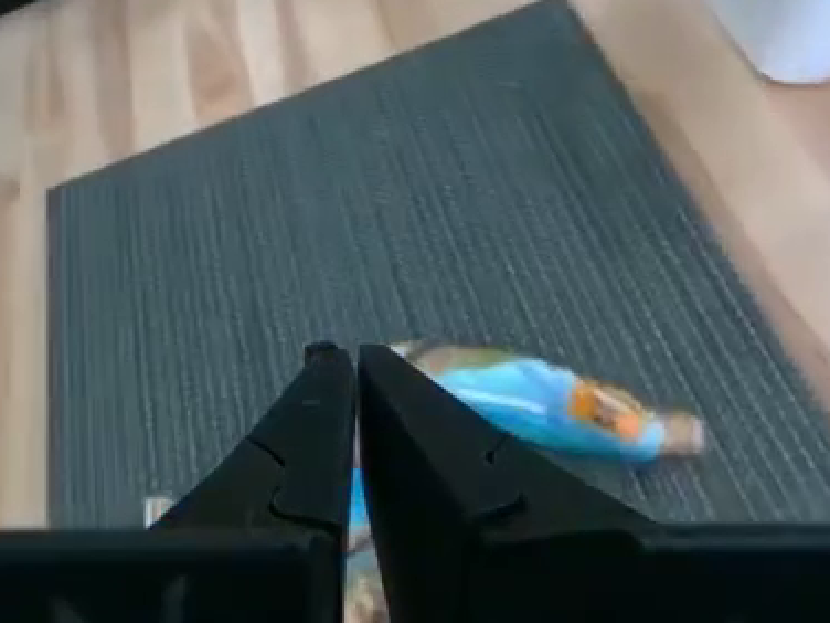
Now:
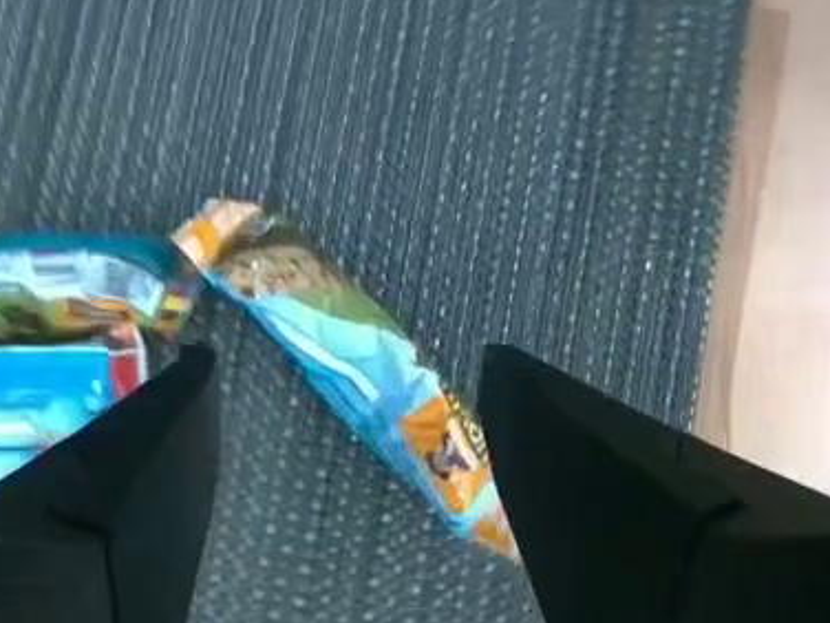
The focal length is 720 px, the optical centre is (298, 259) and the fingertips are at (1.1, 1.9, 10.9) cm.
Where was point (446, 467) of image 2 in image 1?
[612, 419]
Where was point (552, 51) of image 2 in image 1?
[534, 180]
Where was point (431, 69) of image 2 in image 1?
[470, 225]
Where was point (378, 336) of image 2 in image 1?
[519, 367]
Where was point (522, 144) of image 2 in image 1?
[547, 233]
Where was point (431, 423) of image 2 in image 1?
[584, 399]
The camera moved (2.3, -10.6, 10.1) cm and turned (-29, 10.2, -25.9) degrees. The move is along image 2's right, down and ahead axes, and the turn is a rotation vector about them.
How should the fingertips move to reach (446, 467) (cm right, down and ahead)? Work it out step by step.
In image 1: (612, 419)
Lens distortion: small
Without the rotation = (612, 419) rotated by (29, -10.2, 25.9) degrees = (452, 146)
Parallax in y = 146 - 467 = -321 px
Pixels from centre = 146 - 259 = -113 px
Depth = (focal length * move down - pixels from centre * move ahead) / parallax = (720 * (-10.6) - (-113) * 10.1) / (-321) = (-7632 - (-1141.3)) / (-321) = -6490.7 / (-321) = 20.2 cm
Right of the camera = (x - centre x) * depth / focal length = (446 - 298) * 20.2 / 720 = 4.2 cm
Down from the camera = (y - centre y) * depth / focal length = (467 - 259) * 20.2 / 720 = 5.8 cm
Offset = (right, down, depth) - fingertips = (4.2, 5.8, 20.2) - (1.1, 1.9, 10.9) = (3.1, 3.9, 9.3) cm
Between the fingers? no
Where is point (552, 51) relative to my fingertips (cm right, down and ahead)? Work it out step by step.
In image 1: (534, 180)
Lens distortion: small
Without the rotation = (534, 180) rotated by (29, -10.2, 25.9) degrees = (526, -113)
Parallax in y = -113 - 51 = -164 px
Pixels from centre = -113 - 259 = -372 px
Depth = (focal length * move down - pixels from centre * move ahead) / parallax = (720 * (-10.6) - (-372) * 10.1) / (-164) = (-7632 - (-3757.2)) / (-164) = -3874.8 / (-164) = 23.6 cm
Right of the camera = (x - centre x) * depth / focal length = (552 - 298) * 23.6 / 720 = 8.3 cm
Down from the camera = (y - centre y) * depth / focal length = (51 - 259) * 23.6 / 720 = -6.8 cm
Offset = (right, down, depth) - fingertips = (8.3, -6.8, 23.6) - (1.1, 1.9, 10.9) = (7.2, -8.7, 12.7) cm
Between the fingers? no
